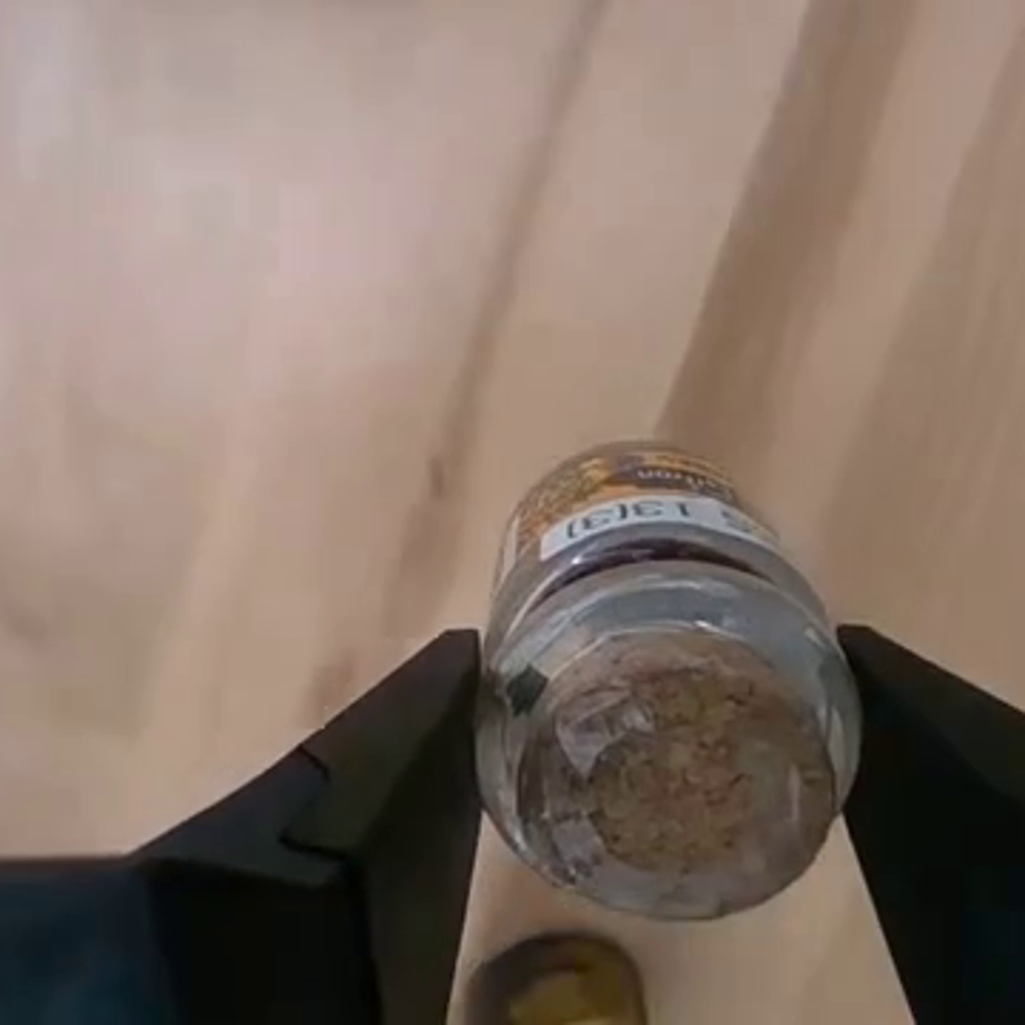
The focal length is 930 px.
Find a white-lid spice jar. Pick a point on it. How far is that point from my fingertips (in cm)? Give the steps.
Where the fingertips would meet: pixel (645, 683), depth ≈ 11.0 cm
White-lid spice jar: pixel (670, 727), depth ≈ 8.8 cm
Ahead = object depth - fingertip depth = 8.8 - 11.0 = -2.2 cm
Right of the fingertips ≈ 0.0 cm
Down from the fingertips ≈ 0.1 cm
Total distance = √(ahead² + right² + down²) = √((-2.2)² + 0.0² + 0.1²) = 2.2 cm
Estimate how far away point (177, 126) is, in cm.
19.0
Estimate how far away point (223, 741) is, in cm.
22.1
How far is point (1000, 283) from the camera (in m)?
0.215
